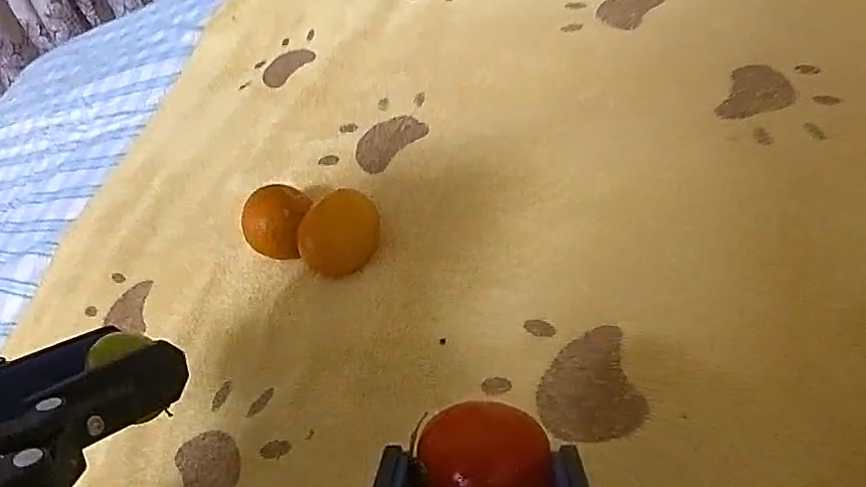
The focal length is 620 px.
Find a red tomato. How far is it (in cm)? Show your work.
Pixel: (484, 453)
Edges: (420, 466), (550, 466)
Span in the image = 550 − 420 = 130 px
Real span ≈ 2.5 cm
Distance from the camera = focal length × real span ÷ span in the image = 620 × 2.5 ÷ 130 = 11.9 cm
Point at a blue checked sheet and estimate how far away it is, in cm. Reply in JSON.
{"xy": [70, 117], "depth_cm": 52.1}
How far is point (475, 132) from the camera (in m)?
0.30
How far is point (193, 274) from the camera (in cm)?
30.0
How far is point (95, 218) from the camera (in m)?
0.37
